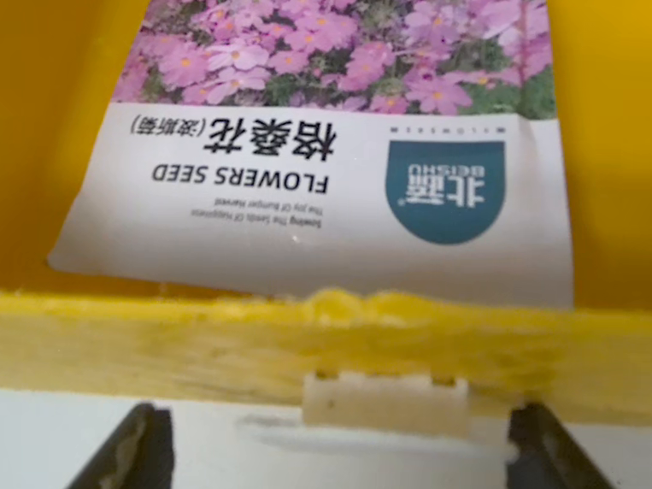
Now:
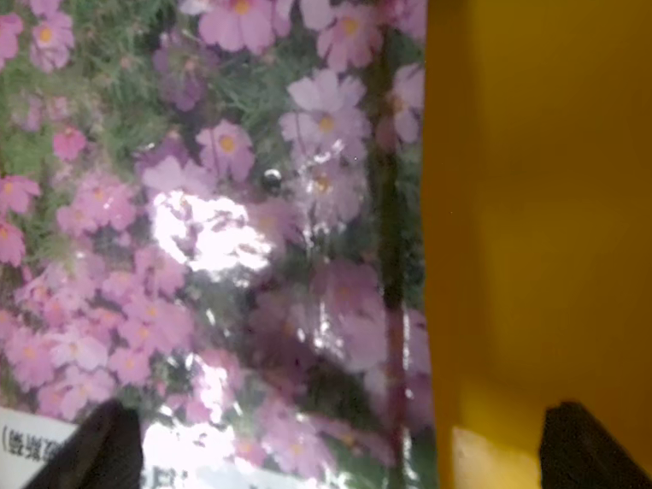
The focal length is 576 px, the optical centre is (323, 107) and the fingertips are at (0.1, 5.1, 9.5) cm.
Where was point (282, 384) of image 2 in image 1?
[428, 56]
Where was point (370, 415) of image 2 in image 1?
[503, 58]
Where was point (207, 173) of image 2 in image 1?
out of view
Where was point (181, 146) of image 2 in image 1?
out of view
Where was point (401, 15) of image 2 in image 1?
out of view
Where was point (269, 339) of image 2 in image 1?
[421, 30]
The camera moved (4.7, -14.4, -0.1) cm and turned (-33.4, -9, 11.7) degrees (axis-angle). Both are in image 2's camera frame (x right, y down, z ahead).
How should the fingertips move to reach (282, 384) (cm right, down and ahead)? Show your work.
Same point in image 1: (428, 56)
Lens distortion: small
Without the rotation = (428, 56) rotated by (33.4, 9, -11.7) degrees = (514, -406)
Disparity in y = -406 - 384 = -790 px
Pixels from centre = -406 - 107 = -513 px
Depth = (focal length * move down - pixels from centre * move ahead) / disparity = (576 * (-14.4) - (-513) * (-0.1)) / (-790) = (-8294.4 - 51.3) / (-790) = -8345.7 / (-790) = 10.6 cm
Right of the camera: about -0.8 cm
Down from the camera: about 4.8 cm
Offset = (right, down, depth) - fingertips = (-0.8, 4.8, 10.6) - (0.1, 5.1, 9.5) = (-0.9, -0.3, 1.1) cm
Between the fingers? maybe
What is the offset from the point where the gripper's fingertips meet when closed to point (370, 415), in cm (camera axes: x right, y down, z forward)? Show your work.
Same point in image 1: (503, 58)
Lens distortion: small
Without the rotation = (503, 58) rotated by (33.4, 9, -11.7) degrees = (622, -437)
Disparity in y = -437 - 415 = -852 px
Pixels from centre = -437 - 107 = -544 px
Depth = (focal length * move down - pixels from centre * move ahead) / disparity = (576 * (-14.4) - (-544) * (-0.1)) / (-852) = (-8294.4 - 54.4) / (-852) = -8348.8 / (-852) = 9.8 cm
Right of the camera: about 0.8 cm
Down from the camera: about 4.9 cm
Offset = (right, down, depth) - fingertips = (0.8, 4.9, 9.8) - (0.1, 5.1, 9.5) = (0.7, -0.2, 0.3) cm
Between the fingers? yes
